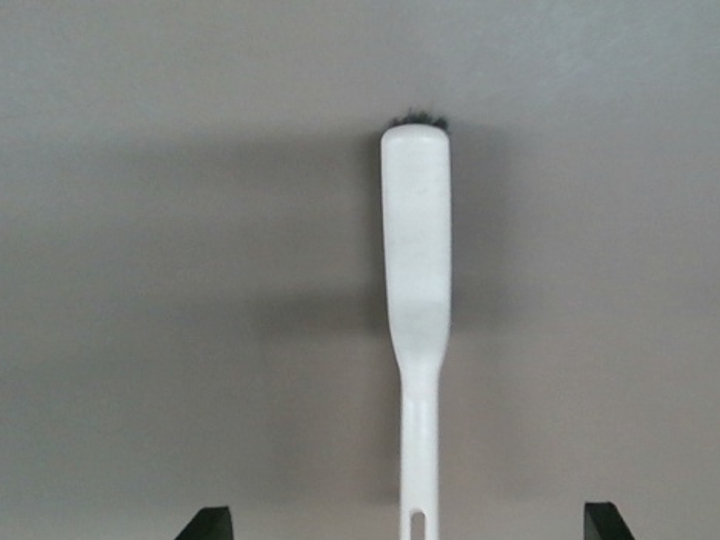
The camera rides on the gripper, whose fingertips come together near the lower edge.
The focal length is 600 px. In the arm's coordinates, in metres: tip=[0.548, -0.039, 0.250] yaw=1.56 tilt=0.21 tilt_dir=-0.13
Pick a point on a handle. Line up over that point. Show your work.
Handle: pixel (419, 411)
Where the gripper would land: (434, 291)
Gap right in the image ~ -0.010 m
Gap up in the image ~ -0.078 m
Image right, in the arm's axes = (cos(yaw), sin(yaw)) = (cos(1.56), sin(1.56)) = (0.011, 1.000)
Image up, in the arm's axes = (-sin(yaw), cos(yaw)) = (-1.000, 0.011)
Move = gap right * image right + gap up * image up = -0.010 * (0.011, 1.000) + (-0.078) * (-1.000, 0.011) = (0.078, -0.011) m
Goal = tip + move = (0.548, -0.039) + (0.078, -0.011) = (0.626, -0.050) m
Length of the move = sqrt(0.078**2 + (-0.011)**2) = 0.079 m
Lined up before the move (within 0.02 m)? 0.079 >= 0.02, so no
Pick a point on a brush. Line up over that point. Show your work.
Brush: pixel (416, 157)
Where the gripper would land: (434, 291)
Gap right in the image ~ -0.008 m
Gap up in the image ~ 0.079 m
Image right, in the arm's axes = (cos(yaw), sin(yaw)) = (cos(1.56), sin(1.56)) = (0.011, 1.000)
Image up, in the arm's axes = (-sin(yaw), cos(yaw)) = (-1.000, 0.011)
Move = gap right * image right + gap up * image up = -0.008 * (0.011, 1.000) + 0.079 * (-1.000, 0.011) = (-0.079, -0.007) m
Goal = tip + move = (0.548, -0.039) + (-0.079, -0.007) = (0.469, -0.046) m
Length of the move = sqrt((-0.079)**2 + (-0.007)**2) = 0.079 m
Lined up before the move (within 0.02 m)? 0.079 >= 0.02, so no
